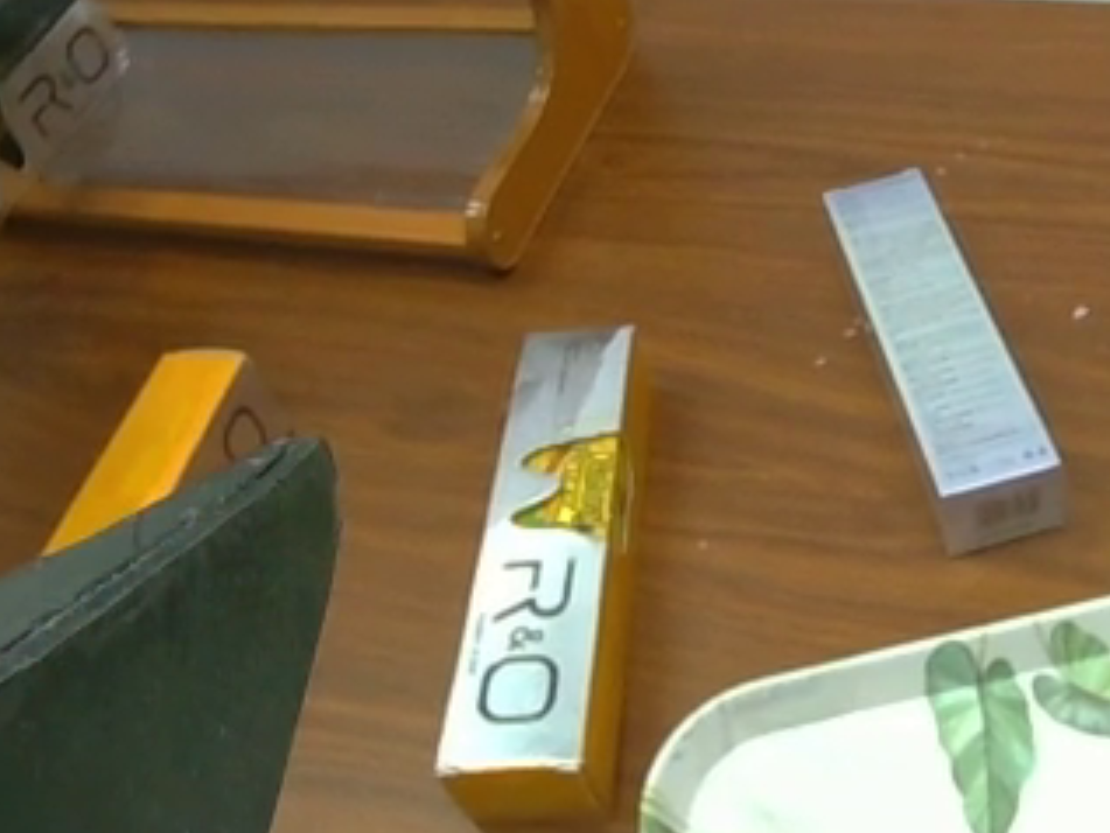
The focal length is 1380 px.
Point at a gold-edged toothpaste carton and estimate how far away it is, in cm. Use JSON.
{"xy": [526, 740], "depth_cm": 43.0}
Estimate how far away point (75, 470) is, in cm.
60.7
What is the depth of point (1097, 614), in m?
0.45
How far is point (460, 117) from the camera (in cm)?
71.8
